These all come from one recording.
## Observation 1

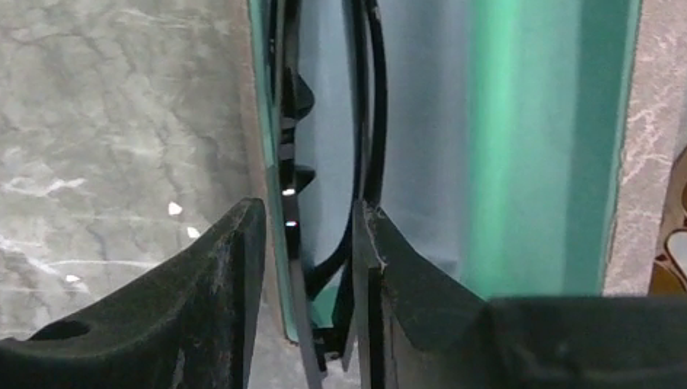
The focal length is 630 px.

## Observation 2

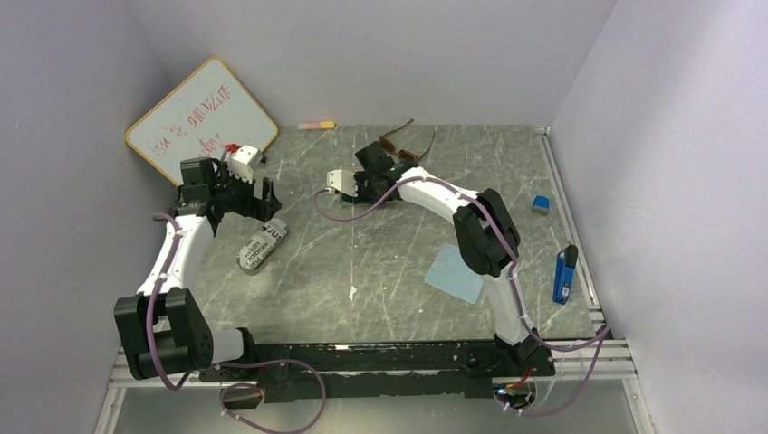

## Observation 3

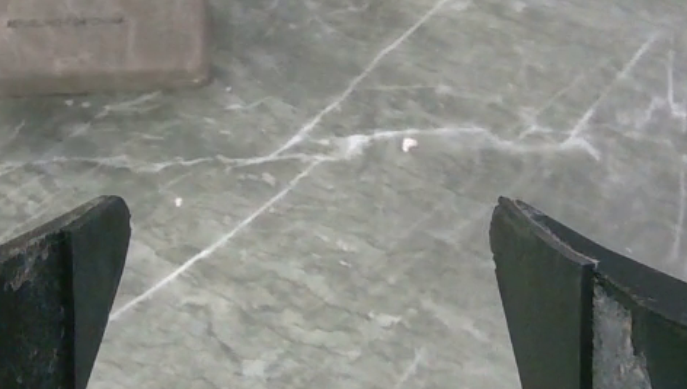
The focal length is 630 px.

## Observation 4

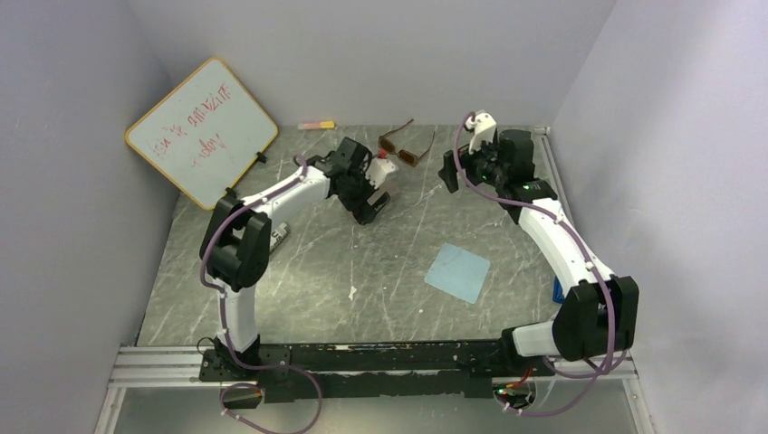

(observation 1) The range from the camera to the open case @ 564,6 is 15.7 centimetres.
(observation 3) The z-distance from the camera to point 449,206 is 38.0 centimetres.
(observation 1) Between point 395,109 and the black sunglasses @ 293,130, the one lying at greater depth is point 395,109.
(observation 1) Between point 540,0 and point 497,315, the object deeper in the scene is point 540,0.
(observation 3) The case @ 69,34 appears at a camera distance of 35.3 centimetres.
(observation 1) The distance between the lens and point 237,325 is 11.2 centimetres.
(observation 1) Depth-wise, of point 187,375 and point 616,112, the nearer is point 187,375.
